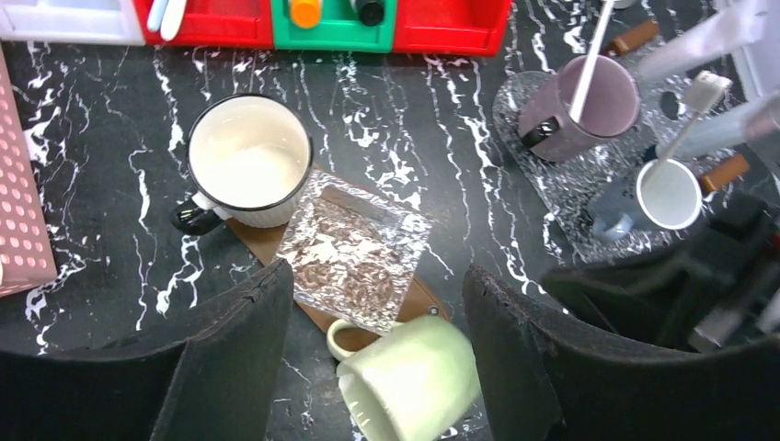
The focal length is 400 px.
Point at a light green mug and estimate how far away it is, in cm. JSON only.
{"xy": [407, 378], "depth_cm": 28.0}
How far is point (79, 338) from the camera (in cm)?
35.2
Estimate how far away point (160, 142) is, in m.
0.390
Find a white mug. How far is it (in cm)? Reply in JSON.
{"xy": [250, 147], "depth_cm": 28.4}
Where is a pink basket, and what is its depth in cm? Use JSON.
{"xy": [28, 268], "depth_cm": 31.4}
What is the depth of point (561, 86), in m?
0.396
